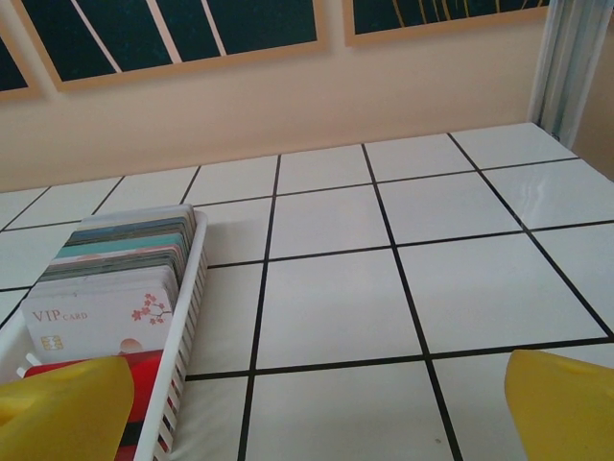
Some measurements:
Q1. If you measured straight from the spot at pixel (69, 181) to the white VIP card at (96, 317) with a ruler, what would you get?
[A] 19 cm [B] 38 cm [C] 27 cm [D] 53 cm
A1. [B]

Q2. How far back from the lens is the white VIP card at (96, 317)?
[A] 33 cm [B] 21 cm [C] 14 cm [D] 50 cm
A2. [B]

Q3. Now find how far the spot at pixel (34, 310) is from the spot at pixel (206, 254).
[A] 13 cm [B] 5 cm [C] 8 cm [D] 3 cm
A3. [A]

Q4. Who's farther from the camera here, the spot at pixel (206, 254) or the spot at pixel (522, 115)?
[A] the spot at pixel (206, 254) [B] the spot at pixel (522, 115)
A4. [B]

Q5. The spot at pixel (173, 261) — depth?
[A] 10 cm [B] 7 cm [C] 23 cm [D] 15 cm
A5. [C]

Q6. Give me the range from the camera to the spot at pixel (93, 289).
[A] 41 cm [B] 21 cm
A6. [B]

Q7. How far into the scene is the spot at pixel (577, 333), counting from the camera?
[A] 21 cm [B] 32 cm
A7. [A]

Q8. From this vantage point, how far off is the spot at pixel (34, 310)?
[A] 21 cm [B] 12 cm
A8. [A]

